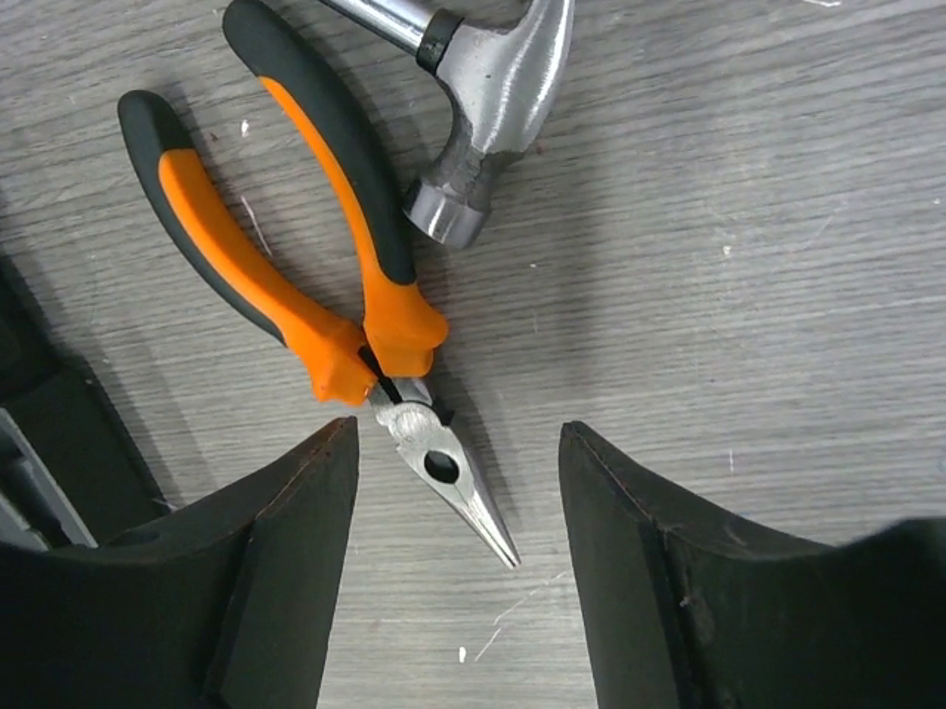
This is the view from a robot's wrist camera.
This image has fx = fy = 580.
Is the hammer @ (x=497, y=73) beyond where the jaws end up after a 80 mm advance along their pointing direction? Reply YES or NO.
NO
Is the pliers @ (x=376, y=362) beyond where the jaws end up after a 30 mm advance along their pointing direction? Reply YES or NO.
NO
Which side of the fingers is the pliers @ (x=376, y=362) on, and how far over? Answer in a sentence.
The TCP must translate sideways to align with the pliers @ (x=376, y=362), by 2 cm left.
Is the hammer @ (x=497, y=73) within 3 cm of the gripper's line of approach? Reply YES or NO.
NO
